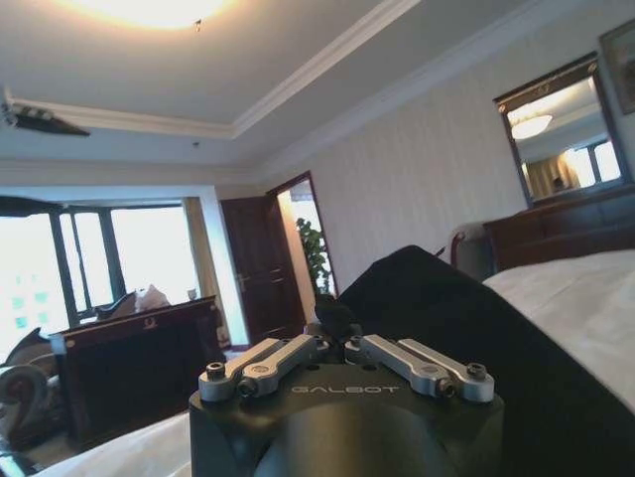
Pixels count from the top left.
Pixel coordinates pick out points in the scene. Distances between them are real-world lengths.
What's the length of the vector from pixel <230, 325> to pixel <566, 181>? around 394cm
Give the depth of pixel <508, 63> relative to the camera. around 323cm
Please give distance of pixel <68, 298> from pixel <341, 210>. around 322cm
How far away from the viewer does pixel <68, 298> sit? around 427cm
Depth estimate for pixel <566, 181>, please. around 300cm
